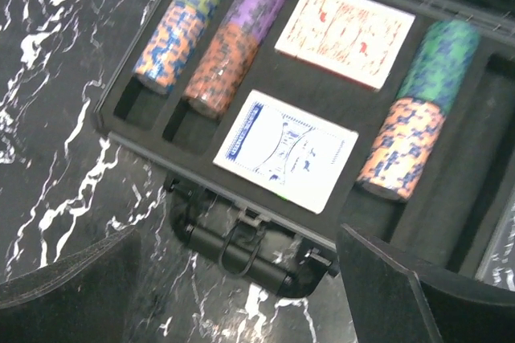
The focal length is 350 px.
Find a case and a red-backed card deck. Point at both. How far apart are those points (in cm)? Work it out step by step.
Case: at (438, 226), depth ≈ 27.1 cm
Red-backed card deck: at (344, 34), depth ≈ 27.5 cm
Offset in the image plane ≈ 16.9 cm
Depth offset = 27.5 - 27.1 = 0.4 cm
Distance = √(offset in the image plane² + depth offset²) = √(16.9² + 0.4²) = 16.9 cm
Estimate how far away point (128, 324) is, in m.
0.319
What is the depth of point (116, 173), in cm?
34.5
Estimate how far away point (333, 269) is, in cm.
26.0
